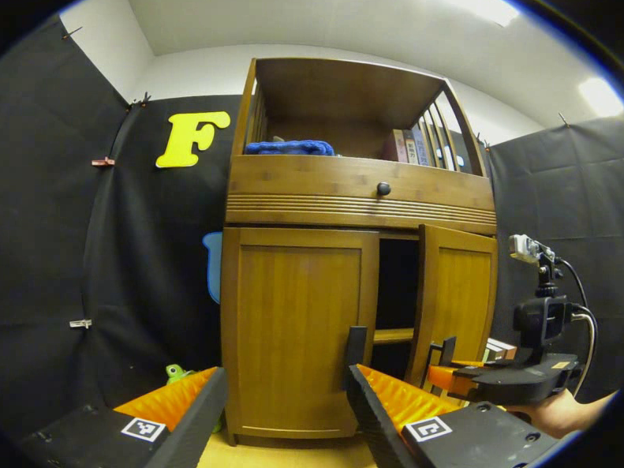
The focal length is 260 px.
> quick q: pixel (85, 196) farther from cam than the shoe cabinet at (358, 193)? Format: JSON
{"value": true}
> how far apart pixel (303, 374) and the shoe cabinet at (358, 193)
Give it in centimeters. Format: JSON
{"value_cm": 39.5}
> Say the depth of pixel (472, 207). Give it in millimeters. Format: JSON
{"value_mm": 454}
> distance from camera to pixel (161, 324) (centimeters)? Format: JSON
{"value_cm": 76.2}
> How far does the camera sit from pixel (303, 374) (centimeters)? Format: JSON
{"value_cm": 40.4}
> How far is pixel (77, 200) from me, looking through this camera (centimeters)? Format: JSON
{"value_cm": 61.8}
